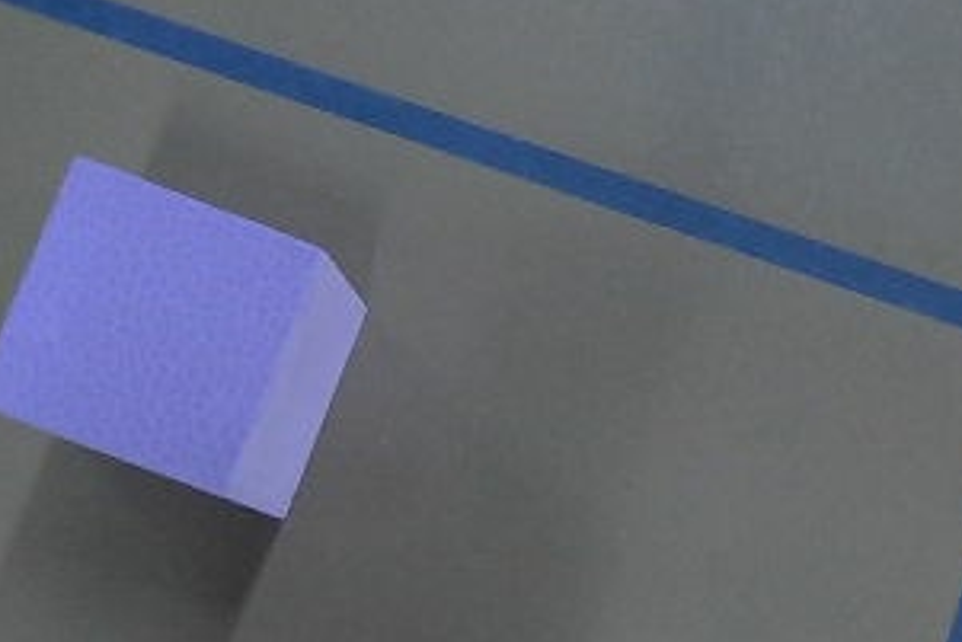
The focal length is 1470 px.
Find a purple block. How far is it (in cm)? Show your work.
Location: (174, 336)
Endpoints: (27, 278), (330, 397)
Apparent span = √((330 − 27)² + (397 − 278)²) = 326 px
Real span ≈ 7.7 cm
Distance from the camera = focal length × real span / apparent span = 1470 × 7.7 / 326 = 34.7 cm
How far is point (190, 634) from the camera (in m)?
0.389
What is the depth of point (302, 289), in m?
0.337
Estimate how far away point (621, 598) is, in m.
0.397
